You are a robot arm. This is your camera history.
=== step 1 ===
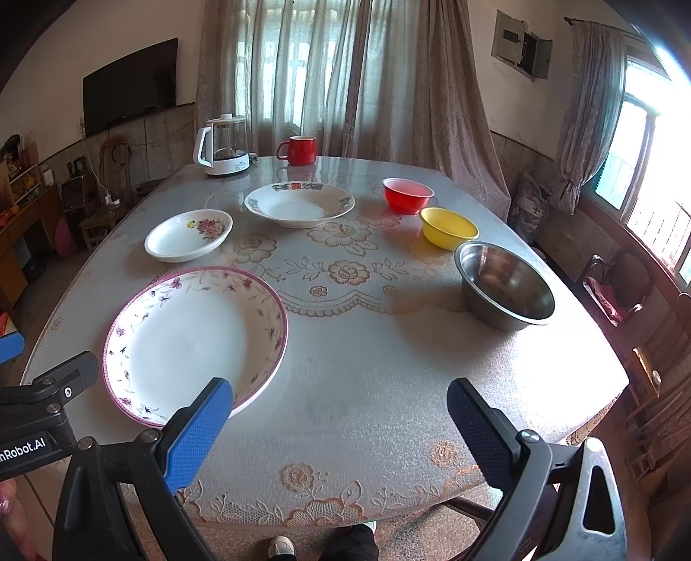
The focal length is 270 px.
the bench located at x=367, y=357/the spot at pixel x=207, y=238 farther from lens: The spot at pixel x=207, y=238.
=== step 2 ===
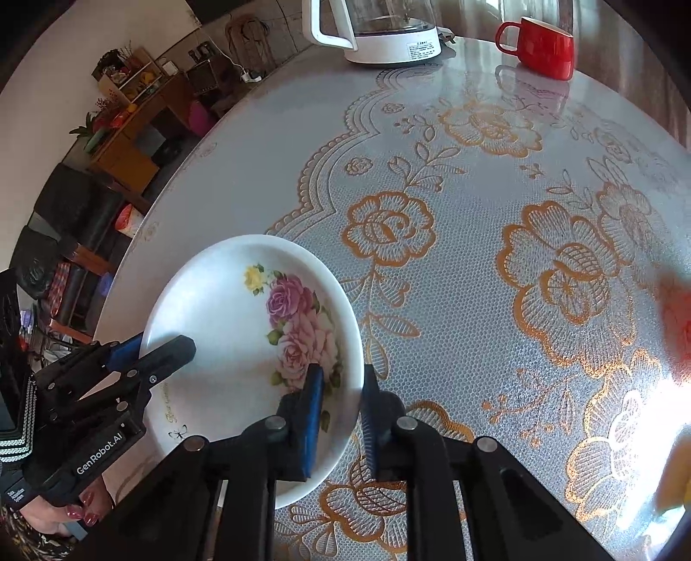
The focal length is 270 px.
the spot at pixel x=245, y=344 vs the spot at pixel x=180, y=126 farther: The spot at pixel x=180, y=126.
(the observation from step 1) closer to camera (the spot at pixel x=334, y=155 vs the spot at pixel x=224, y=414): The spot at pixel x=224, y=414.
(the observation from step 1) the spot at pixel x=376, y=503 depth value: 16 centimeters.
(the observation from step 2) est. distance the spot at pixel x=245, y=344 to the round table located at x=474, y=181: 18 centimeters.
